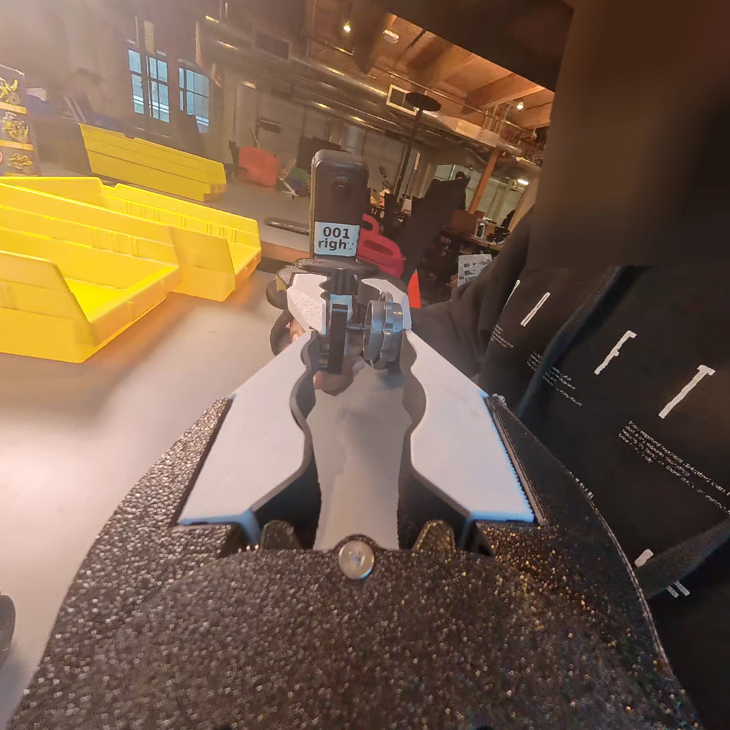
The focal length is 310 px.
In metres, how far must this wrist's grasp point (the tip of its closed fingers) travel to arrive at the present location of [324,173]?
0.162

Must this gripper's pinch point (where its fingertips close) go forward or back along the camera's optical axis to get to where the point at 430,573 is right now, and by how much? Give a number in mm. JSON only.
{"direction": "back", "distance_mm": 102}

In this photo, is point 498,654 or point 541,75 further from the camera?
point 541,75

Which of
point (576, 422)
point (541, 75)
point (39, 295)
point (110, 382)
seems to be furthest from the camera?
point (541, 75)

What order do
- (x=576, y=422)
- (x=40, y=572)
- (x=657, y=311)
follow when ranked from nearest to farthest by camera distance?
(x=40, y=572), (x=657, y=311), (x=576, y=422)

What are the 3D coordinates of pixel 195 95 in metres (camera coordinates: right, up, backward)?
(-2.261, 3.609, -4.098)

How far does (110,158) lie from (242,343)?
79.1cm

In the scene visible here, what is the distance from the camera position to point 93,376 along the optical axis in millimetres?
285

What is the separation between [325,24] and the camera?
4299 millimetres

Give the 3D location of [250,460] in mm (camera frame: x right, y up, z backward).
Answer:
(-27, -23, -74)

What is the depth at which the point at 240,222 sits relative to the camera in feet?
1.970

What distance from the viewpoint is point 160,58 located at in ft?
12.345

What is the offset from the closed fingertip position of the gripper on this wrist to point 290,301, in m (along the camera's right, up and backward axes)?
(-0.047, 0.025, -0.039)

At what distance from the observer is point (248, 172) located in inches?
117.95

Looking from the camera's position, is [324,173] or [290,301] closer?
[290,301]

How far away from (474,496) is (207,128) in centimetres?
567.3

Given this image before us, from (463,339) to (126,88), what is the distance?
534.5 centimetres

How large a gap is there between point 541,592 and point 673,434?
188 mm

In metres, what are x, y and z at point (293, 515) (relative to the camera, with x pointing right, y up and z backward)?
(-0.017, -0.035, -0.071)

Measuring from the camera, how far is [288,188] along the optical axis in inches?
124.35

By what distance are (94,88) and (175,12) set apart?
1.517 metres

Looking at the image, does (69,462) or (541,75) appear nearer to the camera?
(69,462)

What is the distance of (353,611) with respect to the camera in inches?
1.81

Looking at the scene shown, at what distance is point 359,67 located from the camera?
4828 mm

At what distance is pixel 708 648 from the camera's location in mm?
144

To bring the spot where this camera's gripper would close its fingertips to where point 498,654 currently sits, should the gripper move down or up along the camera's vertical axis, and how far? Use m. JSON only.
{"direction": "down", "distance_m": 0.054}

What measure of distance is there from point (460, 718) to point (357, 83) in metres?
6.469
